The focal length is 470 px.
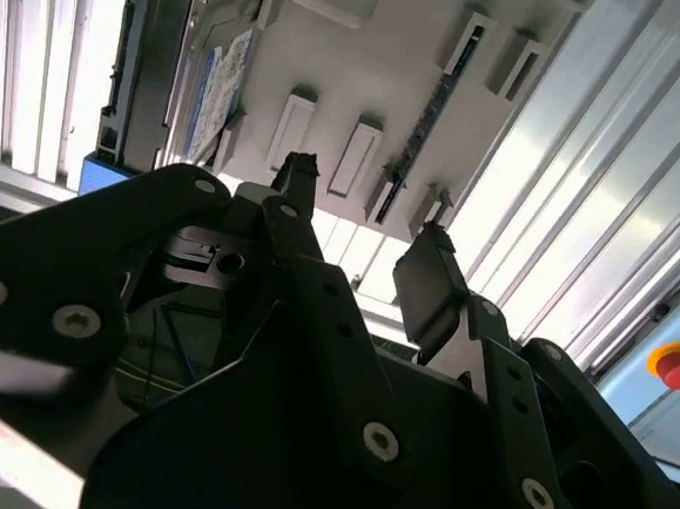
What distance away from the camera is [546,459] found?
0.251 ft

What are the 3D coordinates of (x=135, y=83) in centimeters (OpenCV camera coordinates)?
(-7.0, -5.8, 15.6)

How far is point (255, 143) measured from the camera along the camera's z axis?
31.5cm

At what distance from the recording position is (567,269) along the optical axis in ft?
1.230

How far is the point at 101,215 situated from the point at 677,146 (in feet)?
1.216

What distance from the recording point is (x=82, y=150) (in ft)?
1.081

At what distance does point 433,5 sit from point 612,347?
330mm

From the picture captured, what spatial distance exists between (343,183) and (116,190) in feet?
0.791

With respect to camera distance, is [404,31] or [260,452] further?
[404,31]

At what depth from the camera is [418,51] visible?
0.928ft

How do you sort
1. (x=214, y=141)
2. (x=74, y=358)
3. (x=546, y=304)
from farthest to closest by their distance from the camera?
(x=546, y=304), (x=214, y=141), (x=74, y=358)

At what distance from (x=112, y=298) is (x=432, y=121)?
25.0cm

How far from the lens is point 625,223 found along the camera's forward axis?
0.352 m

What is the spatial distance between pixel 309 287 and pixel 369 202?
249mm

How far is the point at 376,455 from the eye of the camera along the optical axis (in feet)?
0.201

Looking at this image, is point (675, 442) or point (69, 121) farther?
point (675, 442)

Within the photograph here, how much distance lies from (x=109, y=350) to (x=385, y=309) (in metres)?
0.349

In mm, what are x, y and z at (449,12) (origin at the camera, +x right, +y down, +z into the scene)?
(65, -144, 271)

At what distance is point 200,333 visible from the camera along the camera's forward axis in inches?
55.13

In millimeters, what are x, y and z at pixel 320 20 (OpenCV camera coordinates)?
(-12, -140, 274)

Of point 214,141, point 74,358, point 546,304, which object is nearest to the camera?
point 74,358

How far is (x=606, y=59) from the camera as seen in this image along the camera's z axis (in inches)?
11.47
